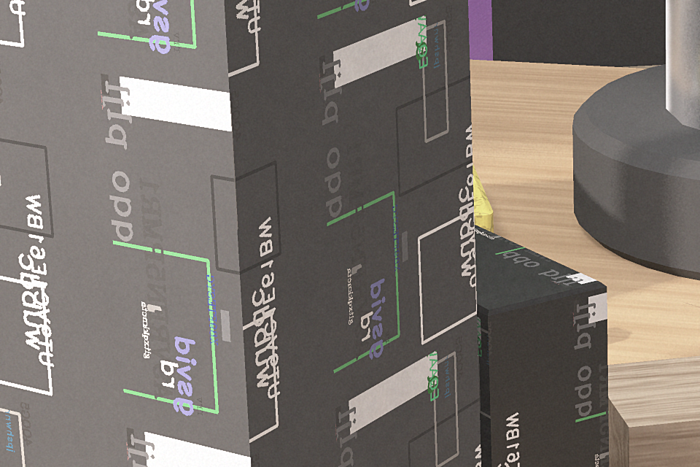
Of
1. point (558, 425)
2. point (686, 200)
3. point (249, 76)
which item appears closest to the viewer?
point (249, 76)

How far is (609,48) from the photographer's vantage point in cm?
407.2

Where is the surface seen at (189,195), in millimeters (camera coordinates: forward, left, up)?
(425, 25, 6)

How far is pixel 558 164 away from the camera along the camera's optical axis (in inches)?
34.19

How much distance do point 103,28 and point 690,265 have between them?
1.170 ft

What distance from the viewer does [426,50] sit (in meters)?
0.46

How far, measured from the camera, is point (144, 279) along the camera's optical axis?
436mm

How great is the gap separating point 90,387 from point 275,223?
0.05 meters

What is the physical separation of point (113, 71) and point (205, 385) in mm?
53

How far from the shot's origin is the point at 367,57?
444mm

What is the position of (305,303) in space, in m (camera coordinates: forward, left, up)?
(0.440, 0.007, -0.011)

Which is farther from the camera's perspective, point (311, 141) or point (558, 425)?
point (558, 425)

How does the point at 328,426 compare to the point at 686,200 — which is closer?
the point at 328,426

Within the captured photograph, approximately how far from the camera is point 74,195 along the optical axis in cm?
43.9

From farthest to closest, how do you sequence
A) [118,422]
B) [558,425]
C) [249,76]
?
[558,425]
[118,422]
[249,76]

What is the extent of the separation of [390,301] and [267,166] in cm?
4.6

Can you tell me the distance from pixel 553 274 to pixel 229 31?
4.65 inches

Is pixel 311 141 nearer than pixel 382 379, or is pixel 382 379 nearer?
pixel 311 141

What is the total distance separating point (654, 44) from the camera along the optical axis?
4072mm

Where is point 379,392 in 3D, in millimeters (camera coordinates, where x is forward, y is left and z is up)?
(462, -5, -27)

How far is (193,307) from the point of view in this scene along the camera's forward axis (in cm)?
43.1

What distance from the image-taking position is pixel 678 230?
75.2 cm

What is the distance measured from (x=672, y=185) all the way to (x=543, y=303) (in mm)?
260
